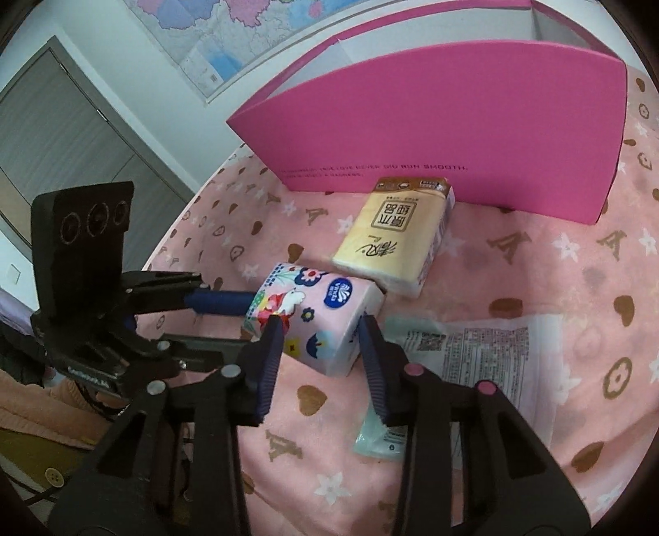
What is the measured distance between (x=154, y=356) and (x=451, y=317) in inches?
5.85

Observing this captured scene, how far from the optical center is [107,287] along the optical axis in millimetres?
138

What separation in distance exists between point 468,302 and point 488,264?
0.026m

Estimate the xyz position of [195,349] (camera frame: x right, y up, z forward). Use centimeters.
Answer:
(-6.3, -4.5, 11.2)

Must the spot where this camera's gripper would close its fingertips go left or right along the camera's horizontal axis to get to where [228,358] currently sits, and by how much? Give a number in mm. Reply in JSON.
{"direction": "left", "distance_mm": 47}

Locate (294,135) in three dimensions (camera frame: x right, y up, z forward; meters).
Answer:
(-0.020, 0.095, 0.178)

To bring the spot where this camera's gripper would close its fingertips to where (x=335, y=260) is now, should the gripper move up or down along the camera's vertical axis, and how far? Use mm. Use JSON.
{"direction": "up", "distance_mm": 36}

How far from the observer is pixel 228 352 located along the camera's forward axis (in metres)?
0.115

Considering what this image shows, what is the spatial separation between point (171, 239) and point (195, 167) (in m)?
0.968

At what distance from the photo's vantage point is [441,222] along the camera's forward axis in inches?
5.18

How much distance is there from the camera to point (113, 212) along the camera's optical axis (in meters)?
0.131

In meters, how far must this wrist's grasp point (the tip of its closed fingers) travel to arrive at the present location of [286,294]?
0.030

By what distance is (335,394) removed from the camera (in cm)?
12.1

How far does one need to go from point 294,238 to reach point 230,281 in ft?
0.245

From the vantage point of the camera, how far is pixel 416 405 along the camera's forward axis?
0.202ft

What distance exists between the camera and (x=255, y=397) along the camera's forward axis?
69 mm

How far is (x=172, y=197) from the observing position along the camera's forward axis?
1.266 metres

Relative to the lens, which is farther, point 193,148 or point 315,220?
point 193,148

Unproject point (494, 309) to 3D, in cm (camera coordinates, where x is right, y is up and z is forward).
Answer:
(8.7, -2.5, 10.3)

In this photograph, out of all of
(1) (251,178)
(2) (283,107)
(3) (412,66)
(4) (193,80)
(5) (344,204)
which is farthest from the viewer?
(4) (193,80)

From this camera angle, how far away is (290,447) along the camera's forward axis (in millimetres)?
112

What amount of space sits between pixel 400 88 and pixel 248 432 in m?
0.213

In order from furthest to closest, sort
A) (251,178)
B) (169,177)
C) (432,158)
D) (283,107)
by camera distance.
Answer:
1. (169,177)
2. (251,178)
3. (283,107)
4. (432,158)

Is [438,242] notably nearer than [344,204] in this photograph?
Yes

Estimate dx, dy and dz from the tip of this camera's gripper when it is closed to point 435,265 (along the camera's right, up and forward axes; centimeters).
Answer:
(6.5, 3.3, 0.6)

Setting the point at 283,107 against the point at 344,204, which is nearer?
the point at 283,107

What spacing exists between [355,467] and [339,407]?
3.5 centimetres
